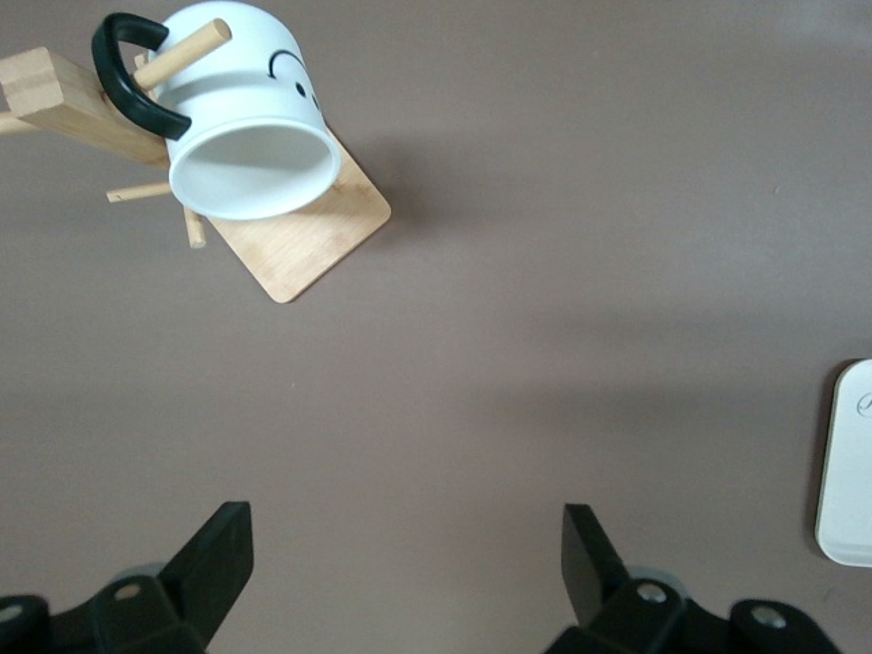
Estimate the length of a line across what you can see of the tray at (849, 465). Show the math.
Physical size: about 20.9 cm
Opposite edges: (842, 371), (842, 564)
Size in pixels = 564 - 371 = 193 px
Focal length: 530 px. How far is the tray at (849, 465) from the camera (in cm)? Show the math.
Depth = focal length * physical size / size in pixels = 530 * 20.9 / 193 = 57.4 cm
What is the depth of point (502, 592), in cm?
59.0
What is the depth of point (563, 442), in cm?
57.0
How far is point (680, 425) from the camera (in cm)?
56.1
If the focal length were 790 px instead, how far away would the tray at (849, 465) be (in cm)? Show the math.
Depth = focal length * physical size / size in pixels = 790 * 20.9 / 193 = 85.5 cm
